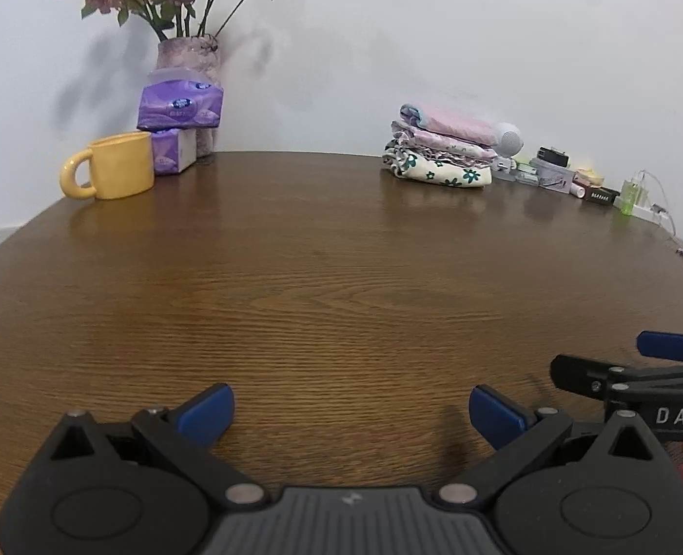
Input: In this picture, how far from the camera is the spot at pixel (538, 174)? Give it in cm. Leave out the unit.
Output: 76
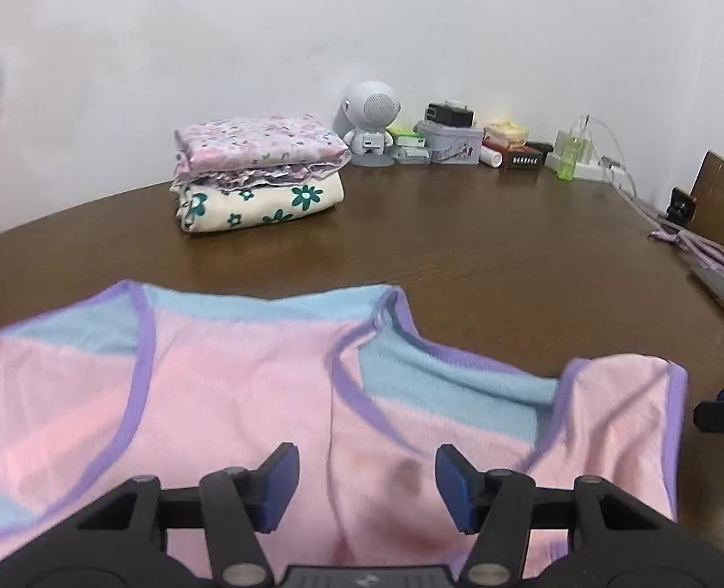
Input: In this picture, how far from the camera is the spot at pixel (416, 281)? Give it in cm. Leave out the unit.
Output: 34
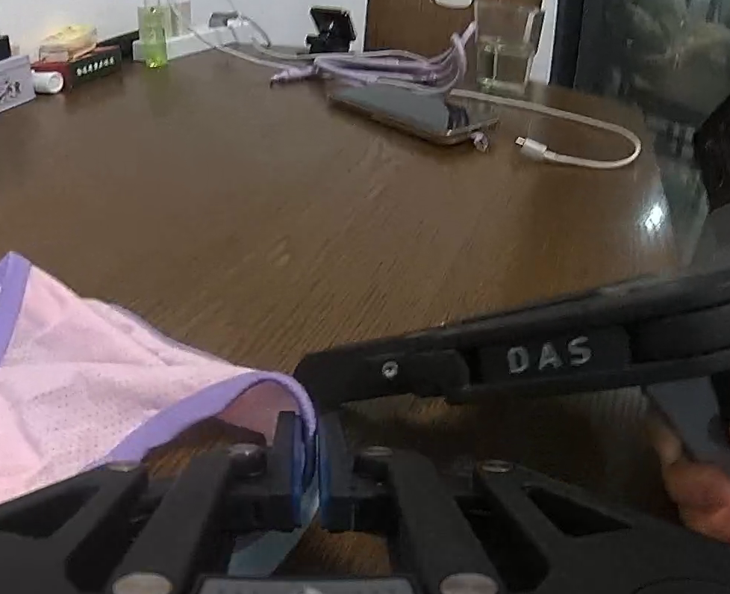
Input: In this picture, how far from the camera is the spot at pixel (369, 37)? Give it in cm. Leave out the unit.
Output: 115
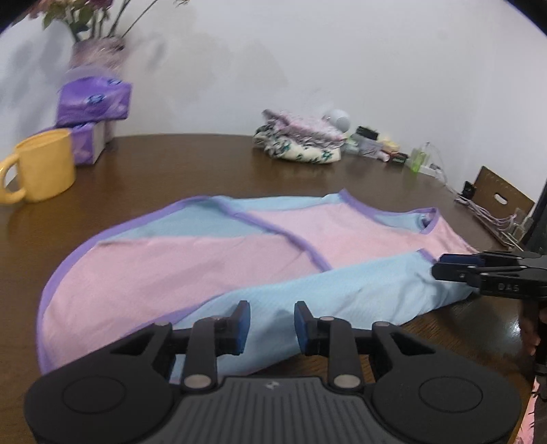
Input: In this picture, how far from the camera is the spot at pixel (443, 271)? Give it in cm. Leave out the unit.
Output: 23
